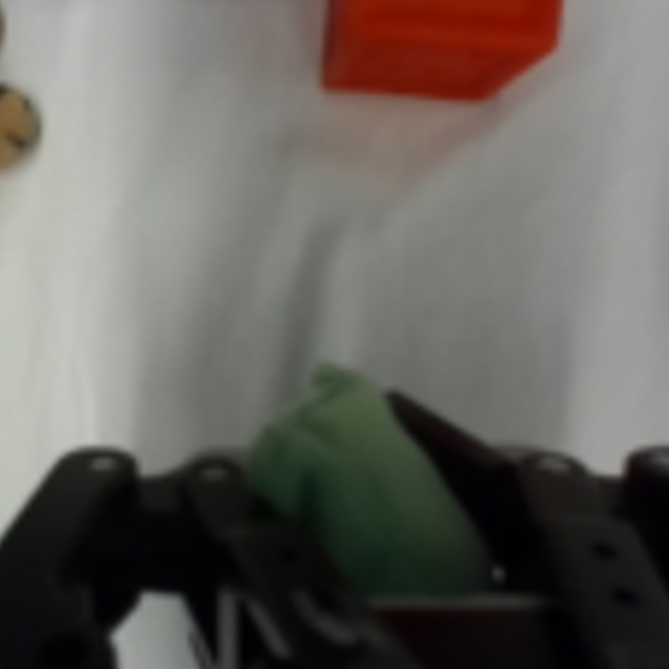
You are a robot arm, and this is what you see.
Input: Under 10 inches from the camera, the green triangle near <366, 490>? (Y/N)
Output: Y
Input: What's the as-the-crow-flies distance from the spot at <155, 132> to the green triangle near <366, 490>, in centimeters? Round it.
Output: Close to 16 centimeters.
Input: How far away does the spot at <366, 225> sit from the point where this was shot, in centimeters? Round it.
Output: It's roughly 24 centimeters from the lens.
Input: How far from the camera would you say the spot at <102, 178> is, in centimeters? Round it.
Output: Roughly 23 centimeters from the viewpoint.
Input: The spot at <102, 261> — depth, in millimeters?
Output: Approximately 232 millimeters.
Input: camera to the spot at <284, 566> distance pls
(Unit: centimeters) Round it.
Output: 9 centimeters from the camera.
